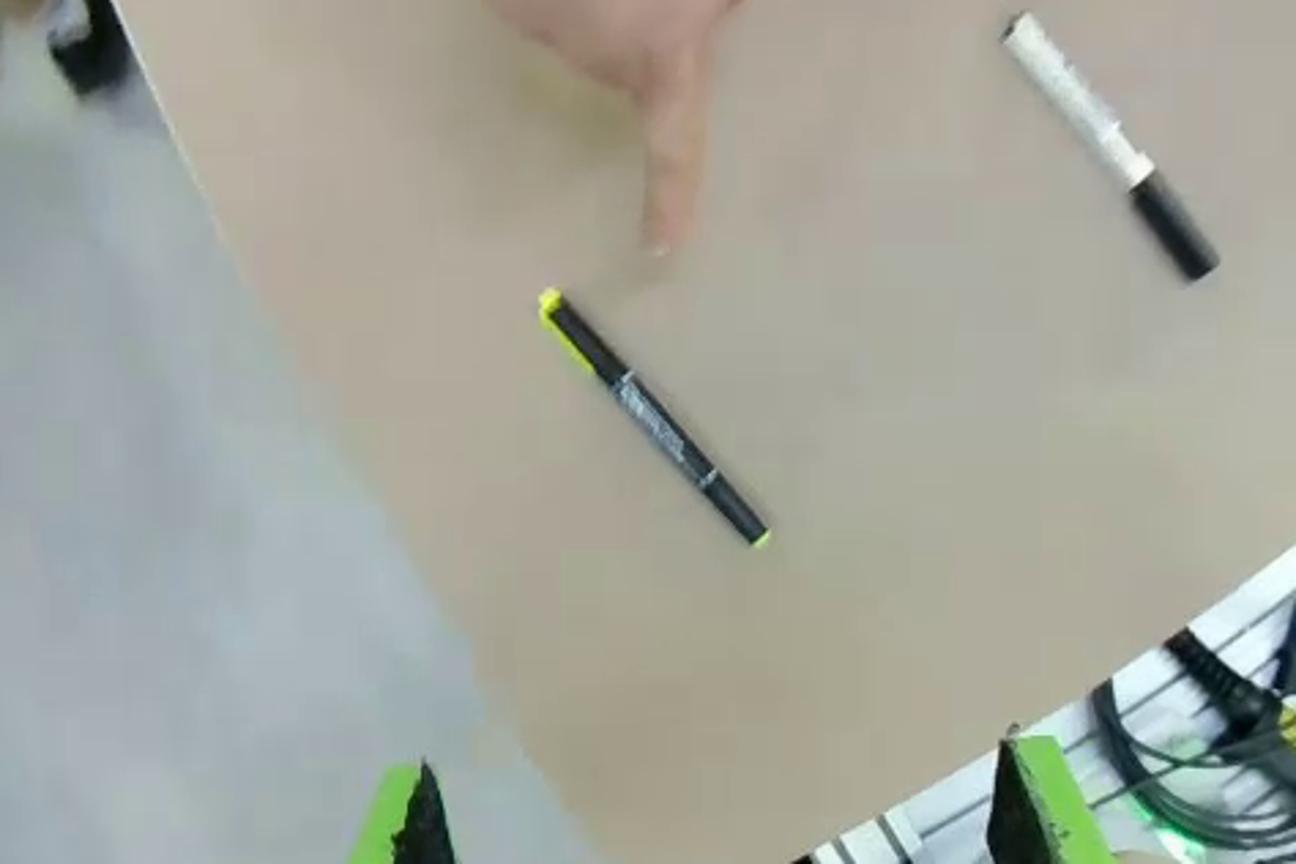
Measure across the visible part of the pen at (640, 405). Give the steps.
Real span ≈ 13.4 cm
Opposite edges: (542, 297), (767, 543)
Apparent span = √((767 − 542)² + (543 − 297)²) = 333 px
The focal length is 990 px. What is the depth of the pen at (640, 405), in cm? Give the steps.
Distance = focal length × real span / apparent span = 990 × 13.4 / 333 = 39.8 cm
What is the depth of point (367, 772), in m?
1.335
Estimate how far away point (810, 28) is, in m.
0.389
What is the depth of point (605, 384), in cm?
39.2
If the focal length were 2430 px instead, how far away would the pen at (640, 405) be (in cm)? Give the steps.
Distance = focal length × real span / apparent span = 2430 × 13.4 / 333 = 97.8 cm
